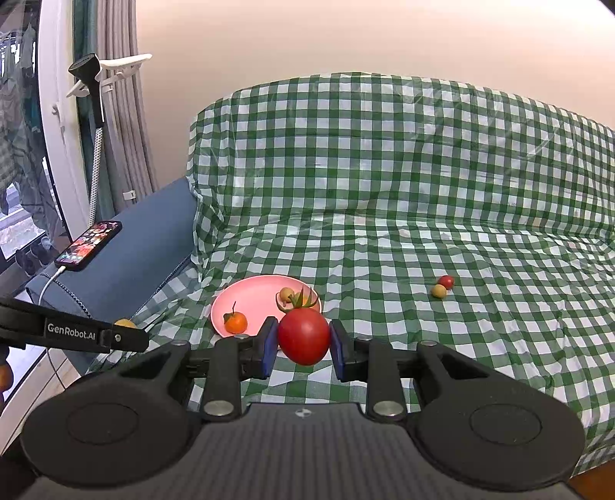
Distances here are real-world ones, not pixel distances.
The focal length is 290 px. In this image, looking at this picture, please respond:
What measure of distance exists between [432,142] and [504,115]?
28.1 centimetres

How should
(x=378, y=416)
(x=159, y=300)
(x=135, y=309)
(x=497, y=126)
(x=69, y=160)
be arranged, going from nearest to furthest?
1. (x=378, y=416)
2. (x=135, y=309)
3. (x=159, y=300)
4. (x=497, y=126)
5. (x=69, y=160)

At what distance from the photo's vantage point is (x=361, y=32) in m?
0.721

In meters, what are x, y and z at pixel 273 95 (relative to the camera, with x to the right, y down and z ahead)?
(-0.090, -0.485, 0.765)

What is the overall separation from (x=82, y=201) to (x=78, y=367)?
0.928 m

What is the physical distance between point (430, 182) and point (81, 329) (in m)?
0.843

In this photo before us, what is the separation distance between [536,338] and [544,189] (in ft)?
1.864

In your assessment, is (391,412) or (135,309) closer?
(391,412)

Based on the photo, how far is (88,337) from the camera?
0.397 ft

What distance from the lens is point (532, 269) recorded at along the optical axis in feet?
1.876

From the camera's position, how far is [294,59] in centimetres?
81.7

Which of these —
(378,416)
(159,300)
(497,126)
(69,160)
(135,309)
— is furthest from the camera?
(69,160)

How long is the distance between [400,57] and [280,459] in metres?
1.029

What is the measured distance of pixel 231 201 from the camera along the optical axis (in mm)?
795

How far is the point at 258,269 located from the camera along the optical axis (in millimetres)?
656

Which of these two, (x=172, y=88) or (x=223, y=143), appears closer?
(x=223, y=143)

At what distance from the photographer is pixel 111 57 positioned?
71.2 centimetres

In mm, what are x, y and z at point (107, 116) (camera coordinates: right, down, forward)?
(-657, -474, 714)

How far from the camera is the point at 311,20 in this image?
2.387ft

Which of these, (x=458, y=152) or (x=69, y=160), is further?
(x=69, y=160)

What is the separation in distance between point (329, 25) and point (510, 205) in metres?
0.828

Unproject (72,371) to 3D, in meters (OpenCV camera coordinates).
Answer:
(-0.525, 0.259, 0.458)

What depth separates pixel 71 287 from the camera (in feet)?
1.162
